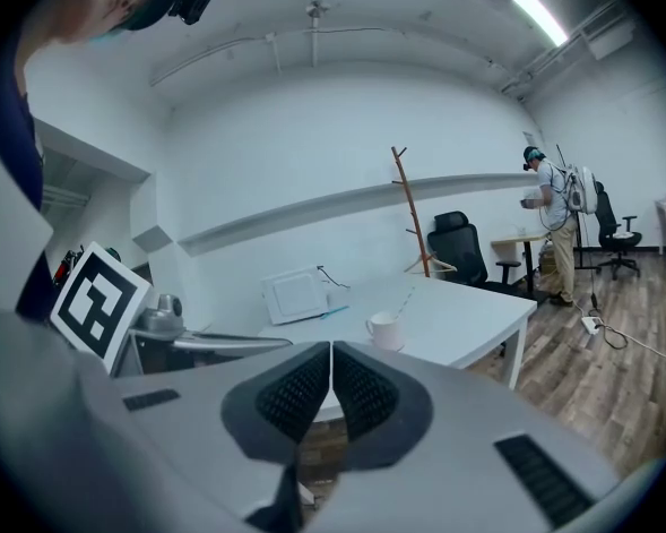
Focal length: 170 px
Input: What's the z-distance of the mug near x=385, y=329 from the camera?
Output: approximately 0.42 m
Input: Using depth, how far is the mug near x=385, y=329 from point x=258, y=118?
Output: approximately 1.82 m
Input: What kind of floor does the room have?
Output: A wood-look plank floor
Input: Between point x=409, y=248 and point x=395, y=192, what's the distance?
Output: approximately 0.52 m
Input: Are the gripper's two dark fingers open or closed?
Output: They look closed, with their tips touching.
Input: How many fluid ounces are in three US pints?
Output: Three US pints is 48 US fluid ounces.
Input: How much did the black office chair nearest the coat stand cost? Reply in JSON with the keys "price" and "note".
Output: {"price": null, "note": "The photo can't show what the chair cost."}
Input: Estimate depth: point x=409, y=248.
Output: approximately 1.48 m
